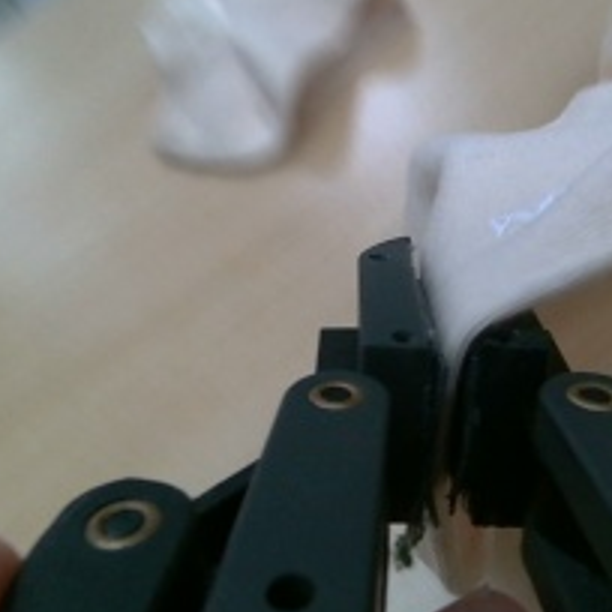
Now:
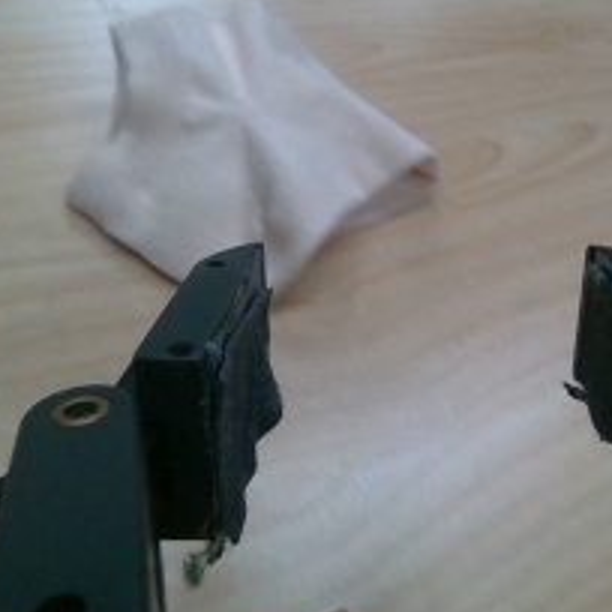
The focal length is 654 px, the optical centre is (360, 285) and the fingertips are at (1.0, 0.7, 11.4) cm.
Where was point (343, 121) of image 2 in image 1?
out of view
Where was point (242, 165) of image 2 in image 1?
[237, 67]
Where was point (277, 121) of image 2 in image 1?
[251, 25]
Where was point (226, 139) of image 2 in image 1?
[223, 58]
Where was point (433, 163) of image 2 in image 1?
out of view
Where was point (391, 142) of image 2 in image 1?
out of view
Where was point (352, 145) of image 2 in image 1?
[313, 2]
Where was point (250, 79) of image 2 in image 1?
[229, 11]
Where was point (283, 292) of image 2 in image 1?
[283, 149]
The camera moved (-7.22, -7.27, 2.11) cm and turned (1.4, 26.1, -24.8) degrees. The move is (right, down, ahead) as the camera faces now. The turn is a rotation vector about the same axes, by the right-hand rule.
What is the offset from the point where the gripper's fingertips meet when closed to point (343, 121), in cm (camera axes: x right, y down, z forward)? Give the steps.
Match in image 1: out of view, so can't triangulate
Depth by eye ≈ 19.5 cm
Right of the camera = (x − centre x) × depth ÷ focal length = (343 − 360) × 19.5 ÷ 654 = -0.5 cm
Down from the camera = (y − centre y) × depth ÷ focal length = (121 − 285) × 19.5 ÷ 654 = -4.9 cm
From the fingertips = (right, down, depth) − fingertips = (-0.5, -4.9, 19.5) − (1.0, 0.7, 11.4) = (-1.5, -5.6, 8.1) cm
Would closing now pinch that exact spot? no
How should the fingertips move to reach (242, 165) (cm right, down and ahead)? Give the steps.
Match in image 1: (237, 67)
Lens distortion: small
Without the rotation = (237, 67) rotated by (-1.4, -26.1, 24.8) degrees = (17, -59)
Shift in x = 17 − 242 = -225 px
Pixels from centre = 17 − 360 = -343 px
Depth = (focal length × move right − pixels from centre × move ahead) ÷ shift = (654 × (-7.22) − (-343) × 2.11) ÷ (-225) = (-4721.88 − (-723.73)) ÷ (-225) = -3998.15 ÷ (-225) = 17.8 cm
Right of the camera = (x − centre x) × depth ÷ focal length = (242 − 360) × 17.8 ÷ 654 = -3.2 cm
Down from the camera = (y − centre y) × depth ÷ focal length = (165 − 285) × 17.8 ÷ 654 = -3.3 cm
From the fingertips = (right, down, depth) − fingertips = (-3.2, -3.3, 17.8) − (1.0, 0.7, 11.4) = (-4.2, -4.0, 6.4) cm
Would closing now pinch that exact spot? no
